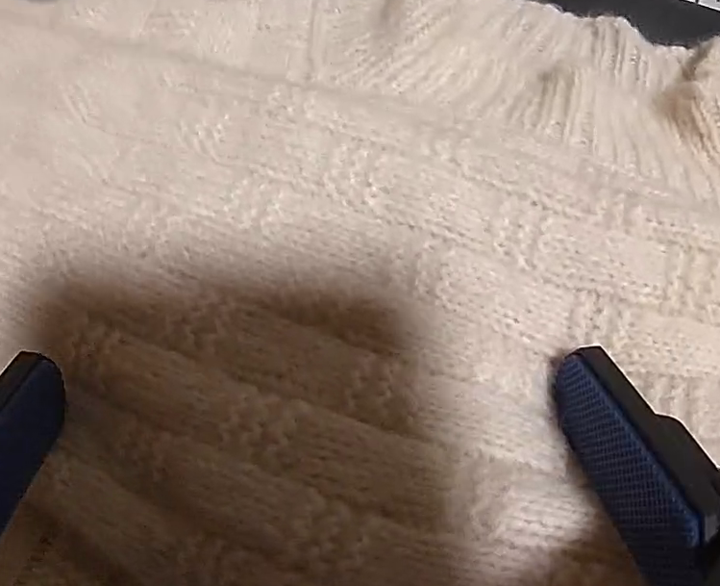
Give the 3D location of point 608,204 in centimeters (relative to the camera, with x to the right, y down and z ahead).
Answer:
(5.7, -1.8, 12.6)

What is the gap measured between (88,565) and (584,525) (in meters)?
0.095

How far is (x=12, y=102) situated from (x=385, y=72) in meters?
0.114

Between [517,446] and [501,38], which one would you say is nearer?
[517,446]

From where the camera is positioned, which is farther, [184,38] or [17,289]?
[184,38]

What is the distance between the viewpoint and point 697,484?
76mm

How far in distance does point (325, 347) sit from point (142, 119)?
7.8 centimetres

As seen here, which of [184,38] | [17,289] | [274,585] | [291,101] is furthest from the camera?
[184,38]

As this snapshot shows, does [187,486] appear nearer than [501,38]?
Yes

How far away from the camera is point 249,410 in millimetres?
106

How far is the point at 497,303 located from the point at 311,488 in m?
0.050

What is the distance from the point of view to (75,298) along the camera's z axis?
0.117 meters

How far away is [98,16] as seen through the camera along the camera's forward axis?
0.572 feet

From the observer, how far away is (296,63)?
0.166 metres

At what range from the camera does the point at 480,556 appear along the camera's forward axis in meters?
0.094

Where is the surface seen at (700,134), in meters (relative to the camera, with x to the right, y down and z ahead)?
(0.103, -0.042, 0.150)

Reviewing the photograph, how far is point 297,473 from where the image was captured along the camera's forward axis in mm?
101

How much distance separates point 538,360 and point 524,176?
1.73 inches

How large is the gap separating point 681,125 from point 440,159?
0.083 meters

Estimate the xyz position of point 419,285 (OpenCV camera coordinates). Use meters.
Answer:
(0.012, -0.001, 0.118)

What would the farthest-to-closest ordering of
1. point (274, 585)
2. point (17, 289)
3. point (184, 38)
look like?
1. point (184, 38)
2. point (17, 289)
3. point (274, 585)

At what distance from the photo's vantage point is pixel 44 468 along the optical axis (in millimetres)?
104

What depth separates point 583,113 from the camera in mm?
153
